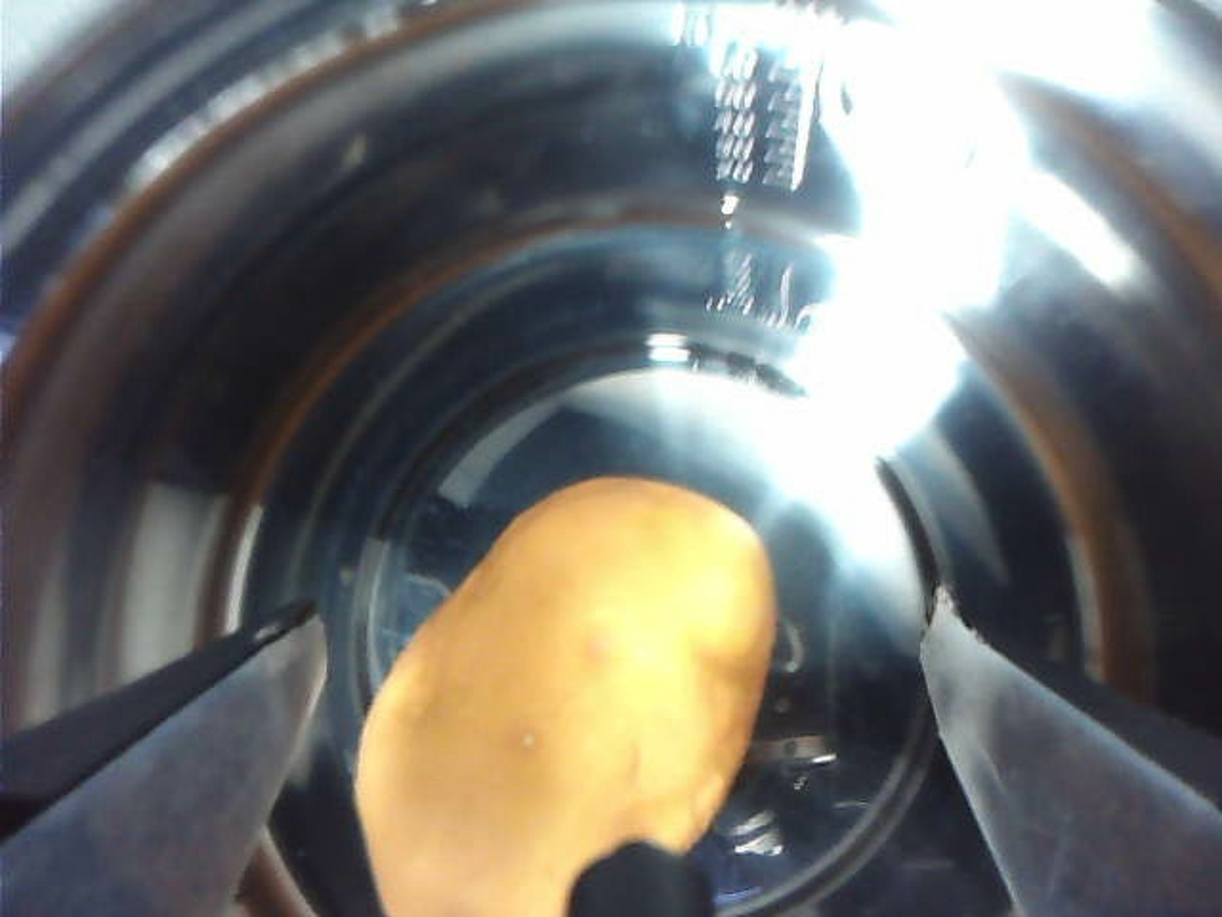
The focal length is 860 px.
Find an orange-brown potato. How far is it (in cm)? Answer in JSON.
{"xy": [592, 648], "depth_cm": 13.1}
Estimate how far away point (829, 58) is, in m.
0.142
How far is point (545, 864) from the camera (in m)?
0.124
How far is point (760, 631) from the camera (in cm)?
13.6
